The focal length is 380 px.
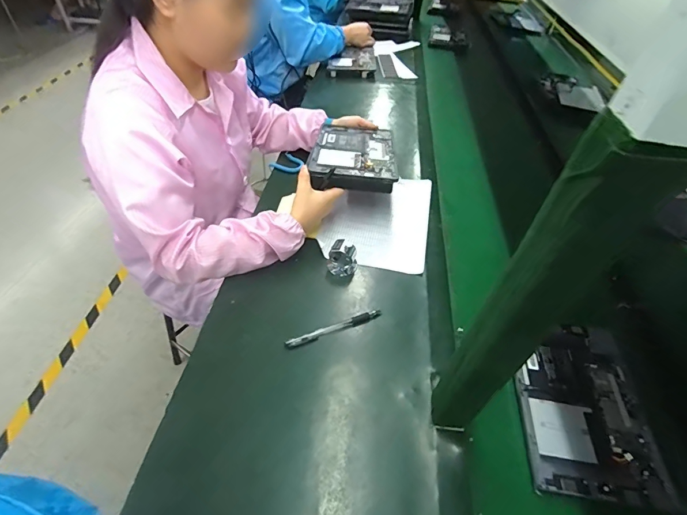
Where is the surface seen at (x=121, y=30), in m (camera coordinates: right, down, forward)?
(-0.357, -0.365, 0.608)

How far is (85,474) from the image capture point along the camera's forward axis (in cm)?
112.3

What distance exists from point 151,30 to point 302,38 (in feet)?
2.624

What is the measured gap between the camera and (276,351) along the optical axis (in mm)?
561

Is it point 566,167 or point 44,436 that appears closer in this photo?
point 566,167

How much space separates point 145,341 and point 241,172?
2.949ft

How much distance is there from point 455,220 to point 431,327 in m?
0.293

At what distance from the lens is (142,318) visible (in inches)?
56.78

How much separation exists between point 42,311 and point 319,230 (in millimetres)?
1923

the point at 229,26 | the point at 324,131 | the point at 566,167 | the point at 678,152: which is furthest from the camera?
the point at 324,131

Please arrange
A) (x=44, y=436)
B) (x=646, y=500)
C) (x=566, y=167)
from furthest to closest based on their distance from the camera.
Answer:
(x=44, y=436)
(x=646, y=500)
(x=566, y=167)

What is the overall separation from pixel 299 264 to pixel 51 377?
1197 mm

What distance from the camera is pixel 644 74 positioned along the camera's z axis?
194mm

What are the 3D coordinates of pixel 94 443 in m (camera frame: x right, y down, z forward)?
(-0.773, 0.580, 1.173)

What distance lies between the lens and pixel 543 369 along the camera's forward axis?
0.555m

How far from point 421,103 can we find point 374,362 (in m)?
0.955

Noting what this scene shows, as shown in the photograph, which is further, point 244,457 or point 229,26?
point 229,26

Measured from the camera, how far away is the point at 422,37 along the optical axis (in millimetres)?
1779

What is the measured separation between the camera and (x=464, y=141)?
1113 millimetres

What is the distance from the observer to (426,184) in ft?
2.841

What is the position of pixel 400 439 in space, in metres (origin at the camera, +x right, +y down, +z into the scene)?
(0.072, 0.231, 0.479)

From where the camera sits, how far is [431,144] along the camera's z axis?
1010mm

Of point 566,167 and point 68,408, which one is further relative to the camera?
point 68,408
